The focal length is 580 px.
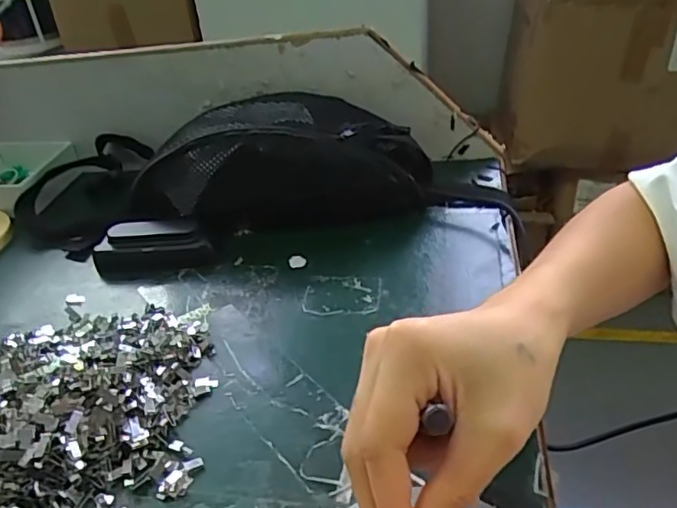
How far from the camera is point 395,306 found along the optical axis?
417mm

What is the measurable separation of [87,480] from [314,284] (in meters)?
0.208

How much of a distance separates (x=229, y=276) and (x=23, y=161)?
1.268 feet

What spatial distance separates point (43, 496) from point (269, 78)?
0.424m

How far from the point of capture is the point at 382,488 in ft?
0.714

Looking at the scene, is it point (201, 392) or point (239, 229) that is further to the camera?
point (239, 229)

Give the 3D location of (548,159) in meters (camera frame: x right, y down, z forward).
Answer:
(0.478, -0.216, 1.359)

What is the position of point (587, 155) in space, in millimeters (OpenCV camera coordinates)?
(559, -221, 1345)

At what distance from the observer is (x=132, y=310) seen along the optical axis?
0.435 metres

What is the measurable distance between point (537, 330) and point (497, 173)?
0.333 m

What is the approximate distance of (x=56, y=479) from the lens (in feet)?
0.989

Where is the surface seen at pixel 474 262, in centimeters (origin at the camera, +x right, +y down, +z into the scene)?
(10.4, 0.6, 45.2)

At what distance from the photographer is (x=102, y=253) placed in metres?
0.493

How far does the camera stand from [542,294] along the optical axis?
11.18 inches

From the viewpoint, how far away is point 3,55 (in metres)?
1.562

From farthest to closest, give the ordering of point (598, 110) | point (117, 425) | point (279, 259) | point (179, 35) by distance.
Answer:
point (179, 35) → point (598, 110) → point (279, 259) → point (117, 425)

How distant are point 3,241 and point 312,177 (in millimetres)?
310

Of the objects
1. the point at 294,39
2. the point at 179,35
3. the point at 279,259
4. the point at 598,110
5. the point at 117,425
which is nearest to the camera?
the point at 117,425

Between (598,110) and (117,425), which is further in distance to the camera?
(598,110)

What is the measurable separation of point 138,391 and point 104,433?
3.4cm

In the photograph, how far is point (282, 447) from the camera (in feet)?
1.061

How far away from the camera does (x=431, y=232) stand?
0.497 m

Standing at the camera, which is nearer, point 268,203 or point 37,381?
point 37,381
